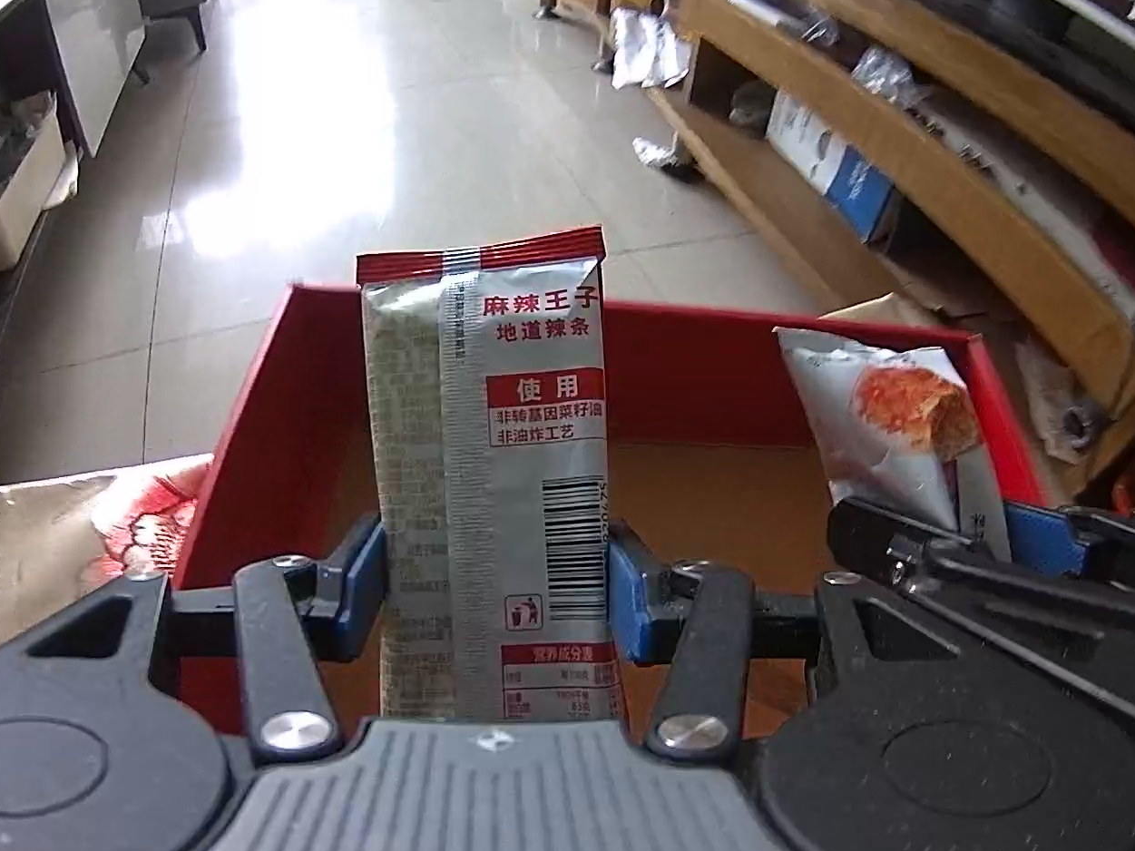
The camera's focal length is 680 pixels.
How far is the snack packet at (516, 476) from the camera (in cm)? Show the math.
Physical size ≈ 4.9 cm
Edge pixels: (375, 483), (608, 473)
Size in pixels = sqrt((608 - 375)^2 + (483 - 473)^2) = 233 px
Depth = focal length * physical size / size in pixels = 680 * 4.9 / 233 = 14.3 cm
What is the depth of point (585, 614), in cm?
12.9
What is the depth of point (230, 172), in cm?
96.0
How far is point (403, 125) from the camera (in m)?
1.062
